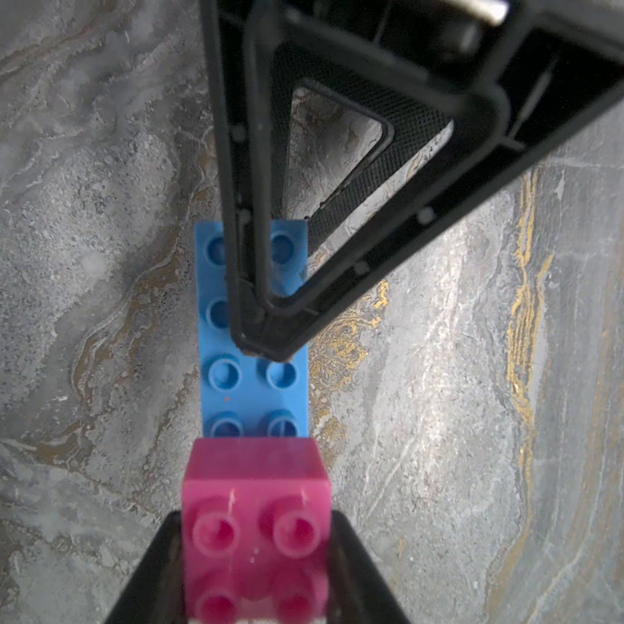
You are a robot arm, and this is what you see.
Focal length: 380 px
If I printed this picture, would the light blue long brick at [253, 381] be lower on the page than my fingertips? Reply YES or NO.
NO.
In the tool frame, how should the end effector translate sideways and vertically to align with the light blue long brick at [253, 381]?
0.2 centimetres to the left, then 2.7 centimetres up.
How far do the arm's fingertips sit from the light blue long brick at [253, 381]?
Approximately 3.6 centimetres.
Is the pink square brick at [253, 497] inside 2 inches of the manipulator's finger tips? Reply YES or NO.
YES
